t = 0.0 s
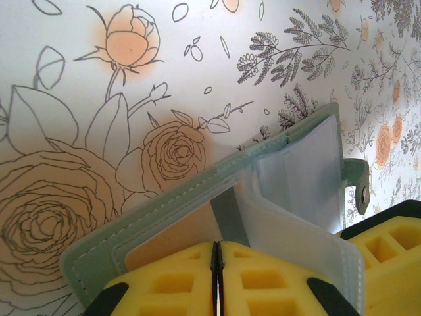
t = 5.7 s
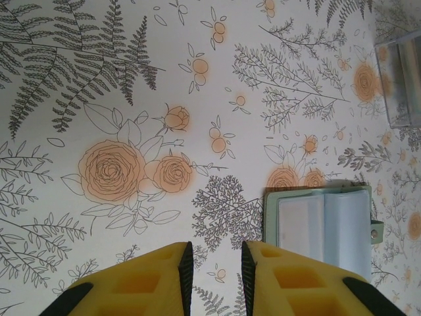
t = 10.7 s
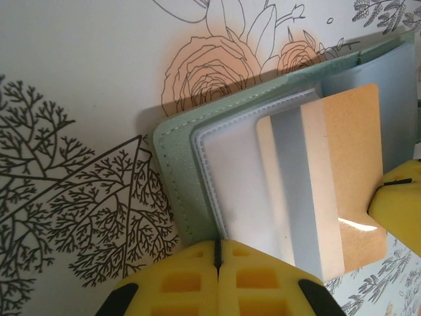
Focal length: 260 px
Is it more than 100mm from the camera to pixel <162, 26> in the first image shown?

No.

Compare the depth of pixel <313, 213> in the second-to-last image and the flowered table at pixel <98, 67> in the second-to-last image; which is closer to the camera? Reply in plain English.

The flowered table at pixel <98, 67> in the second-to-last image is closer to the camera.

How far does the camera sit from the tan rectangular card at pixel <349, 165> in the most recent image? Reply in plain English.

It's about 106mm away.

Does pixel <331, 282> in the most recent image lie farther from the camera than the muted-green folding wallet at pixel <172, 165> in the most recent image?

Yes.

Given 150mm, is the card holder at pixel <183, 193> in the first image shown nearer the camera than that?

Yes.

